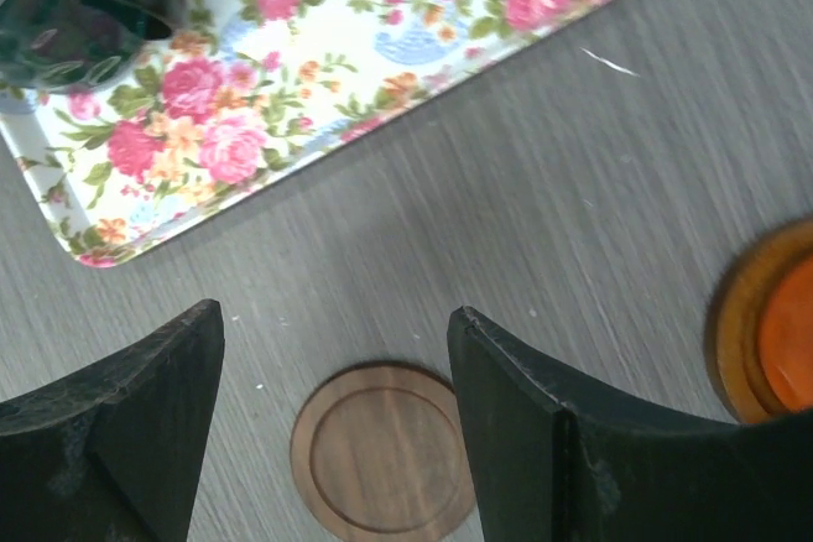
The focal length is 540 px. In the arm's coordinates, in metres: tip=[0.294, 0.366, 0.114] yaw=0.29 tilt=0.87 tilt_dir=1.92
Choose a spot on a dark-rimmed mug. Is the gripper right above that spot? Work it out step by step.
Dark-rimmed mug: pixel (36, 16)
Spot straight below the gripper: (353, 288)
Gap right in the picture: about -0.101 m
Gap up in the picture: about 0.096 m
Picture right, in the arm's axes = (cos(yaw), sin(yaw)) = (cos(0.29), sin(0.29)) = (0.958, 0.286)
Picture up, in the arm's axes = (-sin(yaw), cos(yaw)) = (-0.286, 0.958)
Move = gap right * picture right + gap up * picture up = -0.101 * (0.958, 0.286) + 0.096 * (-0.286, 0.958) = (-0.124, 0.063) m
Target = tip + move = (0.294, 0.366) + (-0.124, 0.063) = (0.170, 0.429) m
Distance to move = sqrt((-0.124)^2 + 0.063^2) = 0.139 m
Lined up (within 0.02 m)? 0.139 >= 0.02, so no
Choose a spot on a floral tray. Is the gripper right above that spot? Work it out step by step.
Floral tray: pixel (338, 34)
Spot straight below the gripper: (353, 288)
Gap right in the picture: about -0.006 m
Gap up in the picture: about 0.114 m
Picture right, in the arm's axes = (cos(yaw), sin(yaw)) = (cos(0.29), sin(0.29)) = (0.958, 0.286)
Picture up, in the arm's axes = (-sin(yaw), cos(yaw)) = (-0.286, 0.958)
Move = gap right * picture right + gap up * picture up = -0.006 * (0.958, 0.286) + 0.114 * (-0.286, 0.958) = (-0.038, 0.107) m
Target = tip + move = (0.294, 0.366) + (-0.038, 0.107) = (0.256, 0.473) m
Distance to move = sqrt((-0.038)^2 + 0.107^2) = 0.114 m
Lined up (within 0.02 m)? 0.114 >= 0.02, so no
